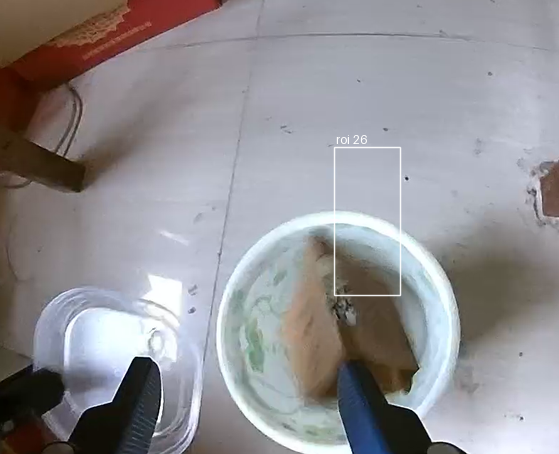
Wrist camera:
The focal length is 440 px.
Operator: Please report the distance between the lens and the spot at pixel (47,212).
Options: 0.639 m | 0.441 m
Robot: 0.639 m
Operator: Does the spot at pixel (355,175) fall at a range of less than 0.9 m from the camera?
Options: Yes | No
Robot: Yes
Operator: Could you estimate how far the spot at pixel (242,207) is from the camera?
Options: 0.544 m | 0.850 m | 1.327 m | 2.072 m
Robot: 0.544 m
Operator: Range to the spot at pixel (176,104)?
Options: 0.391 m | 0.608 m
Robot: 0.608 m
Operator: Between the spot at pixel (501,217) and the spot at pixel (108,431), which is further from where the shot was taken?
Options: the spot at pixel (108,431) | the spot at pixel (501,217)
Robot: the spot at pixel (501,217)
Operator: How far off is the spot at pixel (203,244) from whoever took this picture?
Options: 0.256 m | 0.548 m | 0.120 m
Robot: 0.548 m
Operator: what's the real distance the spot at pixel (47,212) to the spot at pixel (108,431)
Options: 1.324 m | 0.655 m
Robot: 0.655 m
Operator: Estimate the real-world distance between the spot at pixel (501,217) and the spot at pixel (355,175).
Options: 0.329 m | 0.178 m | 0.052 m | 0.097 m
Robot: 0.178 m
